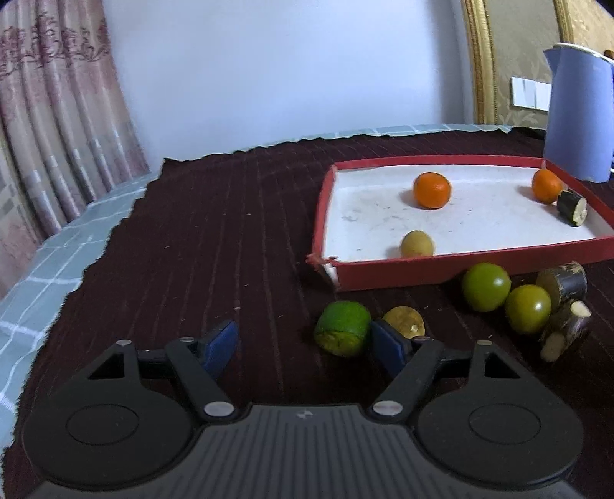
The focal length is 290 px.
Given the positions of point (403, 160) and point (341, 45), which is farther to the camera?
point (341, 45)

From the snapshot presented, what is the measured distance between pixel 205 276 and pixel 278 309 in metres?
0.09

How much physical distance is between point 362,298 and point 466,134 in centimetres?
49.0

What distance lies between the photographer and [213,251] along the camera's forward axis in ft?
0.95

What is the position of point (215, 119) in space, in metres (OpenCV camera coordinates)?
(-0.312, -0.475, 0.896)

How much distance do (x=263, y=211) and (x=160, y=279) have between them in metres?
0.15

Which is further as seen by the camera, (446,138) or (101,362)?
(446,138)

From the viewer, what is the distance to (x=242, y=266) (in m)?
0.26

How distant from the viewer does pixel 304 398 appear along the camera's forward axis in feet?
0.48

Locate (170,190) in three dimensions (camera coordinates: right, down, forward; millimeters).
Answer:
(-253, -123, 495)

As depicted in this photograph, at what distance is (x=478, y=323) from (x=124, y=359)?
19.5 centimetres

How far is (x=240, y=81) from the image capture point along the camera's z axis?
0.80 m

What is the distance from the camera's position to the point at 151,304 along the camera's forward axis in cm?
23.7

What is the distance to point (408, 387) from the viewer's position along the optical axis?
0.07 m

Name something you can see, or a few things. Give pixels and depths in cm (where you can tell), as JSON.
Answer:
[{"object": "light tiled cloth", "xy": [46, 261]}, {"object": "green fruit", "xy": [342, 328], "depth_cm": 13.4}, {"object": "red tray", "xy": [441, 269], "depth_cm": 18.3}, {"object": "small yellow fruit", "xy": [417, 244], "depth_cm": 20.3}, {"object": "blue kettle", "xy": [576, 111]}, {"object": "dark maroon cloth", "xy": [211, 250], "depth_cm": 29.4}]

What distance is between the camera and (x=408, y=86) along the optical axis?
2.404 ft

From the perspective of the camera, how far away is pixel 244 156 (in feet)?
1.88

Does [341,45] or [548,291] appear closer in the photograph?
[548,291]
